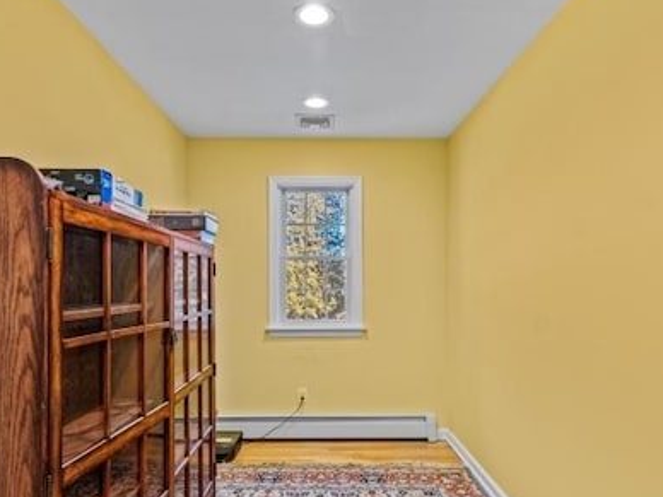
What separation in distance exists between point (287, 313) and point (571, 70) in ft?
8.89

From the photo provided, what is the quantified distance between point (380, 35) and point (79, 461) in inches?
78.9

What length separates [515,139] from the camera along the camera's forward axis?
2705mm

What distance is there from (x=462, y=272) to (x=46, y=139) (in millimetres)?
2623

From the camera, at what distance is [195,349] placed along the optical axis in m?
2.59

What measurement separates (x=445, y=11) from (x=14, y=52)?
5.17 ft

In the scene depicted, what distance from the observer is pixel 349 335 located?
13.4ft

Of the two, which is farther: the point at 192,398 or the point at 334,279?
the point at 334,279

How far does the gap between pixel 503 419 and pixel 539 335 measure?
68cm

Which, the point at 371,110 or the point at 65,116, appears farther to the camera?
the point at 371,110

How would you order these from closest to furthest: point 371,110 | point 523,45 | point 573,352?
point 573,352
point 523,45
point 371,110

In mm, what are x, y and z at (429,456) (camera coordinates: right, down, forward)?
(672, 1428, 3652)

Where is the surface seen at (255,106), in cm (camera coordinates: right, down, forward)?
(-47, -87, 337)

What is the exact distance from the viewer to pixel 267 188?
163 inches

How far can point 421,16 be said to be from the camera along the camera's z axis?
2.24 meters

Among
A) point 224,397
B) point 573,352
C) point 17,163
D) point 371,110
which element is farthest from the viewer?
point 224,397

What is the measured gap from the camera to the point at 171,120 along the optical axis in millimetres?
3670

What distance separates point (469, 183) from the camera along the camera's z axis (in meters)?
3.56

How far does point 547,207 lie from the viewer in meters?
2.30

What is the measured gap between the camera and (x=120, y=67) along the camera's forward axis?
8.97 ft

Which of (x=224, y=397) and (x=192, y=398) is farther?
(x=224, y=397)

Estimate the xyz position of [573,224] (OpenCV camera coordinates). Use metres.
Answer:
(0.92, -0.09, 2.06)

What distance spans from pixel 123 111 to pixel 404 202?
6.98 ft
